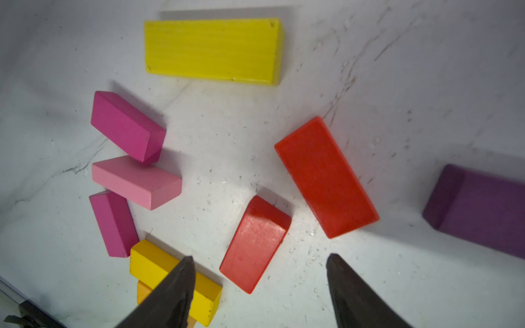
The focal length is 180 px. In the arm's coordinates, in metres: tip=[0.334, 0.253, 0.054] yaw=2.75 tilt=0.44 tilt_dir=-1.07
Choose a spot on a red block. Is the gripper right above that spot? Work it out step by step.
Red block: at (256, 244)
Spot straight below the gripper: (272, 240)
Offset right in the image ≈ -0.011 m
Offset up in the image ≈ -0.006 m
Image right, in the arm's axes = (cos(yaw), sin(yaw)) = (cos(2.75), sin(2.75)) = (-0.924, 0.382)
Image up, in the arm's axes = (-sin(yaw), cos(yaw)) = (-0.382, -0.924)
Move = offset right × image right + offset up × image up = -0.011 × (-0.924, 0.382) + (-0.006) × (-0.382, -0.924) = (0.012, 0.001) m
Target = tip + move = (0.334, 0.253) + (0.012, 0.001) = (0.346, 0.254) m
Length of the move = √(0.012² + 0.001²) = 0.012 m
Lined up (within 0.02 m)? 0.012 < 0.02, so yes
